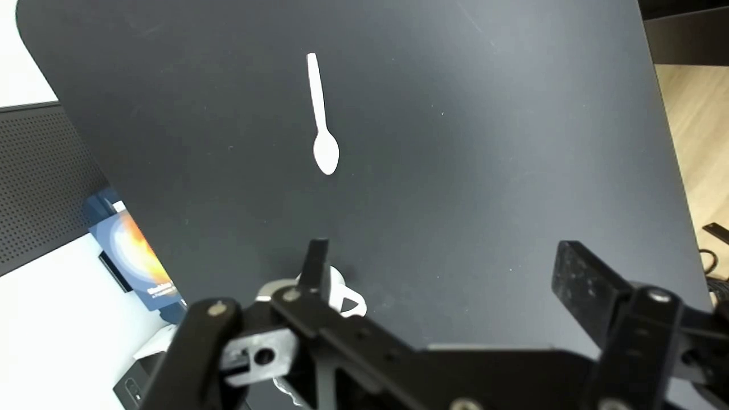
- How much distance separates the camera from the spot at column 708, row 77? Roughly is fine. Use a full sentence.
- From where the picture was taken, the spot at column 708, row 77 is about 116 centimetres away.
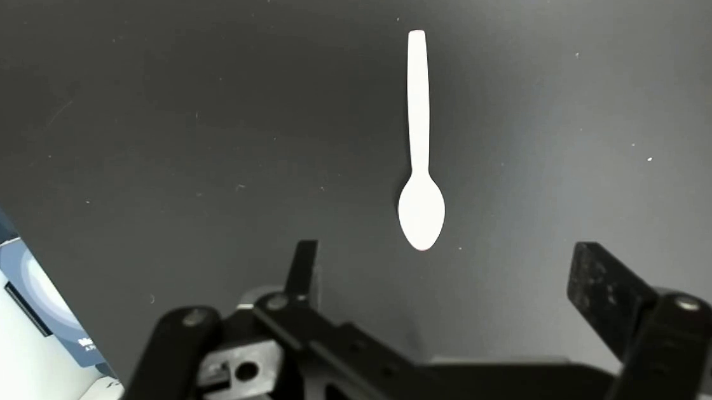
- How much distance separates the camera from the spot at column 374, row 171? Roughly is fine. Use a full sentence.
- From where the picture was taken, the spot at column 374, row 171 is about 33 centimetres away.
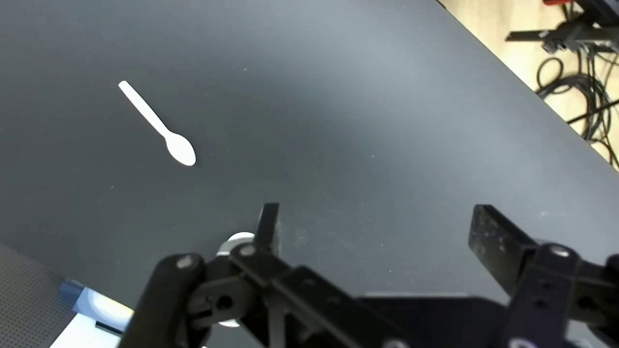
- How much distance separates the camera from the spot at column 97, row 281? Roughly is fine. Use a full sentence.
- From where the picture was taken, the spot at column 97, row 281 is about 61 centimetres away.
